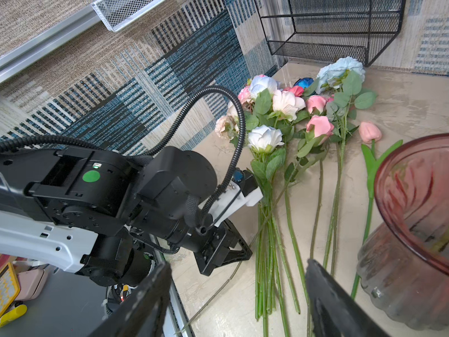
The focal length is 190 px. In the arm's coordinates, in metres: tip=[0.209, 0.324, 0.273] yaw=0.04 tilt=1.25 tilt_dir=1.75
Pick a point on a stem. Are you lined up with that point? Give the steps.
Stem: pixel (287, 198)
Going straight down, the gripper lands at: (310, 330)
Gap right in the picture ≈ 0.005 m (measured in the arm's xy plane; from this camera angle, the point appears left of the landing spot)
Gap up in the picture ≈ 0.203 m
Picture right, in the arm's axes = (cos(yaw), sin(yaw)) = (cos(0.04), sin(0.04)) = (0.999, 0.040)
Picture up, in the arm's axes = (-sin(yaw), cos(yaw)) = (-0.040, 0.999)
Move = gap right · picture right + gap up · picture up = 0.005 · (0.999, 0.040) + 0.203 · (-0.040, 0.999) = (-0.003, 0.203) m
New position = tip + move = (0.209, 0.324) + (-0.003, 0.203) = (0.206, 0.527) m
Distance to move = √((-0.003)² + 0.203²) = 0.203 m
Lined up (within 0.02 m)? 0.203 ≥ 0.02, so no
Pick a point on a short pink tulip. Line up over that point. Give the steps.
Short pink tulip: pixel (369, 132)
Going straight down, the gripper lands at: (310, 330)
Gap right in the picture ≈ 0.194 m
Gap up in the picture ≈ 0.284 m
Picture right, in the arm's axes = (cos(yaw), sin(yaw)) = (cos(0.04), sin(0.04)) = (0.999, 0.040)
Picture up, in the arm's axes = (-sin(yaw), cos(yaw)) = (-0.040, 0.999)
Move = gap right · picture right + gap up · picture up = 0.194 · (0.999, 0.040) + 0.284 · (-0.040, 0.999) = (0.182, 0.291) m
New position = tip + move = (0.209, 0.324) + (0.182, 0.291) = (0.391, 0.615) m
Distance to move = √(0.182² + 0.291²) = 0.343 m
Lined up before the move (within 0.02 m)? 0.343 ≥ 0.02, so no
